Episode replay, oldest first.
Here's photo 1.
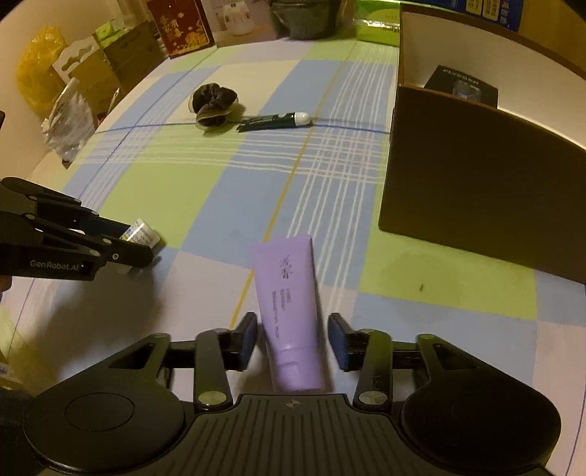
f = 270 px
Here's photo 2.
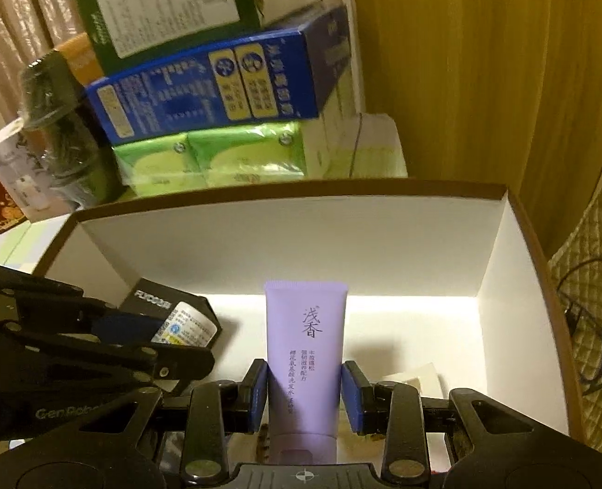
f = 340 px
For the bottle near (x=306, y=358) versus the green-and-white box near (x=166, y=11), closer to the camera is the bottle.
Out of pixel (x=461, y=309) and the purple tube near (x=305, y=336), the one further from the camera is pixel (x=461, y=309).
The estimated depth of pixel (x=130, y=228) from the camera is 0.264m.
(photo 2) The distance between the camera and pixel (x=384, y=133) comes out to 0.471m.
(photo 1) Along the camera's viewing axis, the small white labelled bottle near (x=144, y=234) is 0.203m out.
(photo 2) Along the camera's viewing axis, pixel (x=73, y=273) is 0.258m out.
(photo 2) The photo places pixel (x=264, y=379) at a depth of 0.127m.
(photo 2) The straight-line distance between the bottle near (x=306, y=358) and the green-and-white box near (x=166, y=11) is 0.330m.
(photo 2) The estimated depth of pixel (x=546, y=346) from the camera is 0.127m.
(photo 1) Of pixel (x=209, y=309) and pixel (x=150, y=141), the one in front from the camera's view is pixel (x=209, y=309).
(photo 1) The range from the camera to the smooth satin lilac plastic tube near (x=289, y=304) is 0.143m.
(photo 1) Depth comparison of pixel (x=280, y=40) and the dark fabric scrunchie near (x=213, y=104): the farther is pixel (x=280, y=40).
